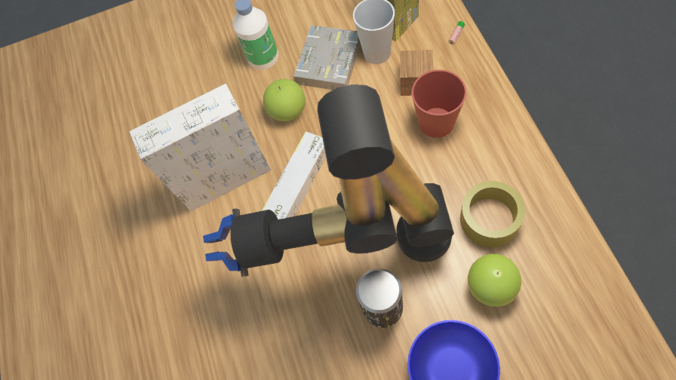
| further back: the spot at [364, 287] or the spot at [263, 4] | the spot at [263, 4] |
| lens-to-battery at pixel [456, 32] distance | 110.4 cm |
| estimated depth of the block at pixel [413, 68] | 102.8 cm |
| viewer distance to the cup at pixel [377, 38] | 102.7 cm |
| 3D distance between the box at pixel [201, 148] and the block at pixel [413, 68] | 41.2 cm |
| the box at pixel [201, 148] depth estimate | 88.8 cm |
